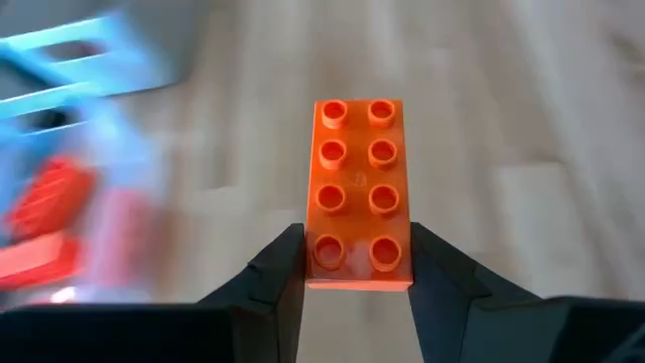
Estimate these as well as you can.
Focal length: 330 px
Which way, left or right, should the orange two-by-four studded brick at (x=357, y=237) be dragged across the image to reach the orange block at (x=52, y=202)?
left

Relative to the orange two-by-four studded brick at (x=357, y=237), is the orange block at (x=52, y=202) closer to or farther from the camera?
farther

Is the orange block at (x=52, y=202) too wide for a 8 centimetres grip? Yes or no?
no

